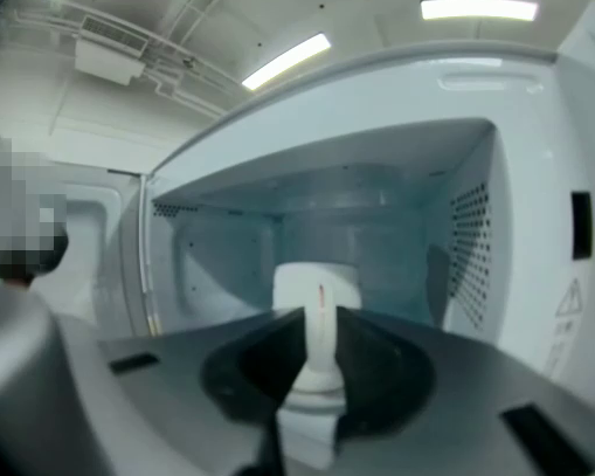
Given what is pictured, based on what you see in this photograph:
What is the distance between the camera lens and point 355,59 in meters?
0.046

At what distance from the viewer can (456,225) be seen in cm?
8.3

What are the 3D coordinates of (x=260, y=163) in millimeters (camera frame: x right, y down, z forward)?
(-20, -38, 86)

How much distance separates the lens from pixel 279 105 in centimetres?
6.9

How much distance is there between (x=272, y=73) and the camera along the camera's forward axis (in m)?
1.644

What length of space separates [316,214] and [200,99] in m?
3.138

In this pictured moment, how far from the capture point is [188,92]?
1.933 meters

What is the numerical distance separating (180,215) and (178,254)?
0.164 feet

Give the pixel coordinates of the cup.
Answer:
(316, 288)

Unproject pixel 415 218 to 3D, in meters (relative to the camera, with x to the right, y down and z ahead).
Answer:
(0.188, -0.029, 0.242)

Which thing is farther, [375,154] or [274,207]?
[274,207]

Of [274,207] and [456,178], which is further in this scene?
[274,207]

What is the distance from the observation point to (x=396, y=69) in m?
0.041

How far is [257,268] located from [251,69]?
12.104 ft

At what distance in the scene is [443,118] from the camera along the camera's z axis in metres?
0.037

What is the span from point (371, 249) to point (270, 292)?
0.215 metres

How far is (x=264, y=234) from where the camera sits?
14.26 inches

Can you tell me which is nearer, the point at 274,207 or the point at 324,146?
the point at 324,146
